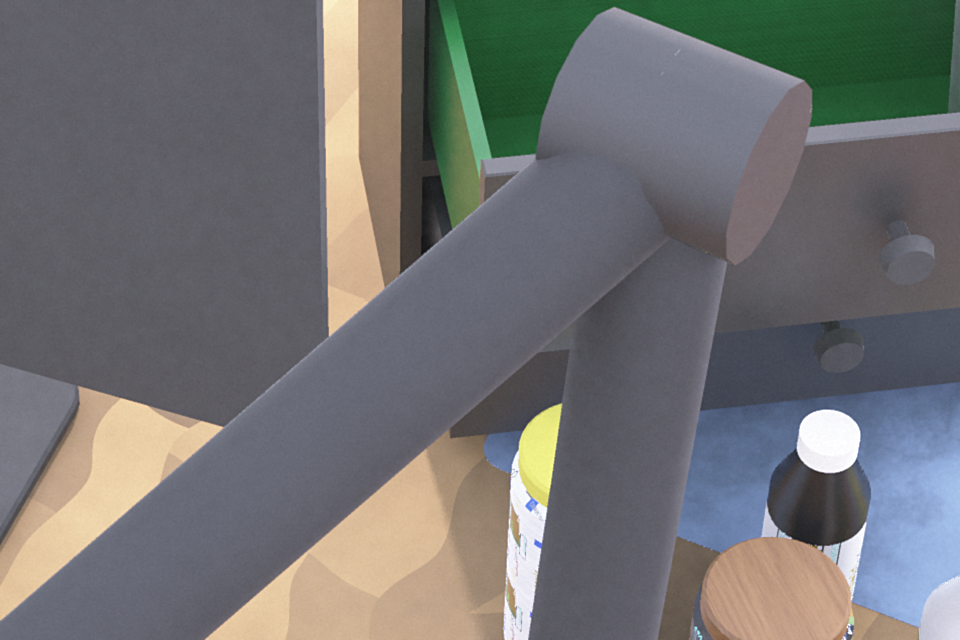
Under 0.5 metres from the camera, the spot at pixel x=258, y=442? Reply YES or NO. NO
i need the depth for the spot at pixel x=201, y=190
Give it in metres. 1.43 metres
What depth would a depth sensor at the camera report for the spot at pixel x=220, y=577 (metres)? 1.06 metres
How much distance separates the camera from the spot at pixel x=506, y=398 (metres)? 1.66 metres
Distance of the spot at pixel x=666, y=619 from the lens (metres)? 1.61 metres
